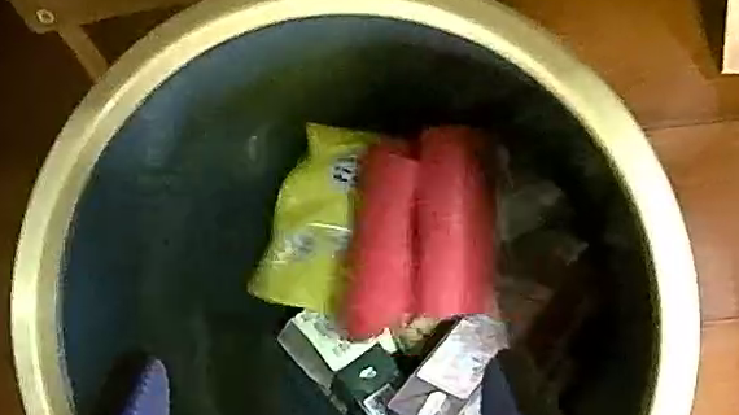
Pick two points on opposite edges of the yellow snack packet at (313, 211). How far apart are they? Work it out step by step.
Physical size: about 9.3 cm
Opposite edges: (290, 307), (335, 127)
Size in the image = sqrt((335 - 290)^2 + (307 - 127)^2) = 186 px
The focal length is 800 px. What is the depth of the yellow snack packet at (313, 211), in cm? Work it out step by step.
Depth = focal length * physical size / size in the image = 800 * 9.3 / 186 = 40.0 cm
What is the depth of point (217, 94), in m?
0.319
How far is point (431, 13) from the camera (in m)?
0.263
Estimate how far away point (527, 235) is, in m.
0.396
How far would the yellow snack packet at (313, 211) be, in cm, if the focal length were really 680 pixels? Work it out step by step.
Depth = focal length * physical size / size in the image = 680 * 9.3 / 186 = 34.0 cm
